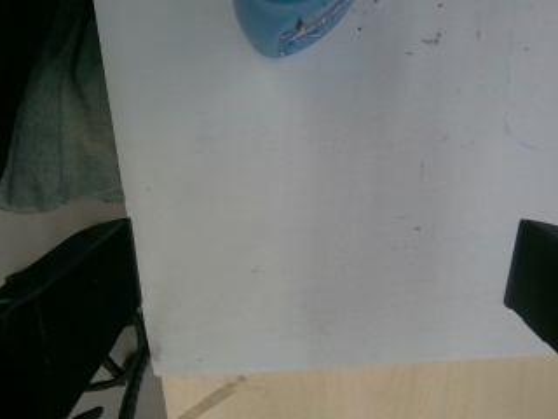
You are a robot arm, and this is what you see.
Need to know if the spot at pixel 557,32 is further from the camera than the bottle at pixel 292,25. Yes
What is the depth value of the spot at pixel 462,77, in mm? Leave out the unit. 281
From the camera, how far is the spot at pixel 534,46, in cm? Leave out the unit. 27.6
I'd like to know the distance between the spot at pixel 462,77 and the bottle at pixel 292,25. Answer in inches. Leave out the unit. 6.6
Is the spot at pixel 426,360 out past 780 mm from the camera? No
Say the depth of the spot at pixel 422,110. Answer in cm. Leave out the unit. 28.7
